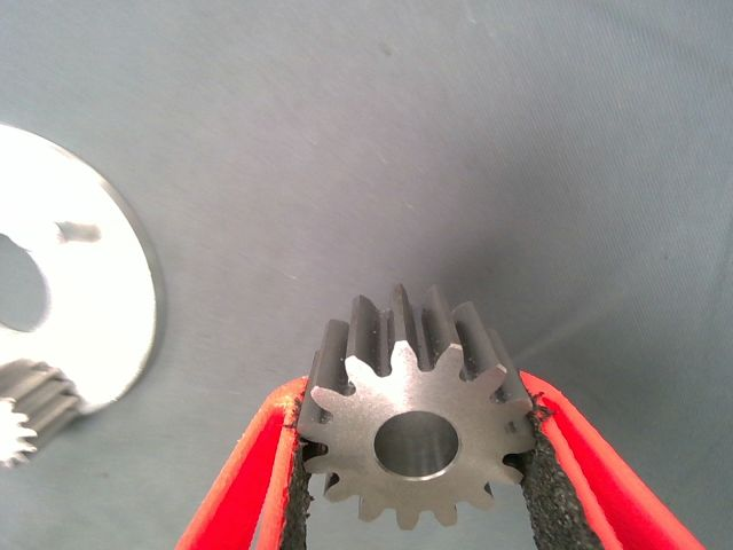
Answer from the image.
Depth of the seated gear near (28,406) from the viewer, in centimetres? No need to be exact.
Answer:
18 centimetres
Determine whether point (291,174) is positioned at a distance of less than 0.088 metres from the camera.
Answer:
No
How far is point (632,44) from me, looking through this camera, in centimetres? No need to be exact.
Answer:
15 centimetres
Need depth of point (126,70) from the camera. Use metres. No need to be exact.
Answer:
0.16 metres
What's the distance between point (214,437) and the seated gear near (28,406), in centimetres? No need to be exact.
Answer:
8 centimetres
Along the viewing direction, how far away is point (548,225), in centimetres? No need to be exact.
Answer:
17 centimetres
